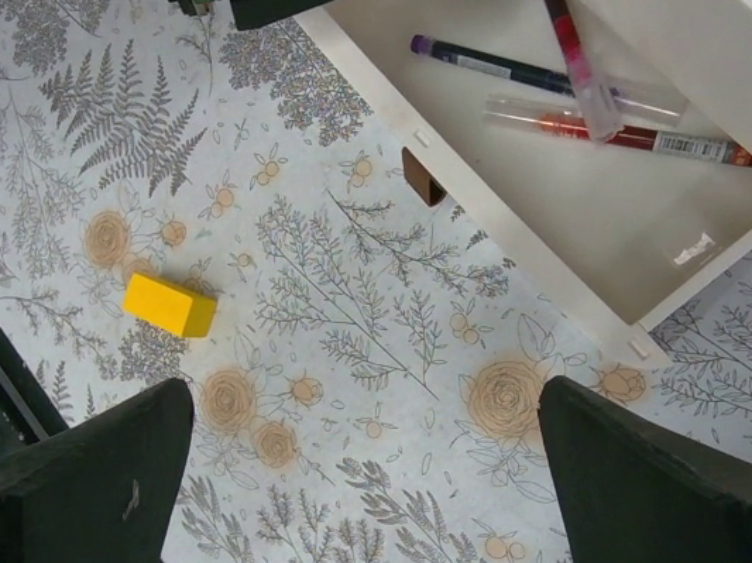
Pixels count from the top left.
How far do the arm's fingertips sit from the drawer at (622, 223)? 0.209 meters.
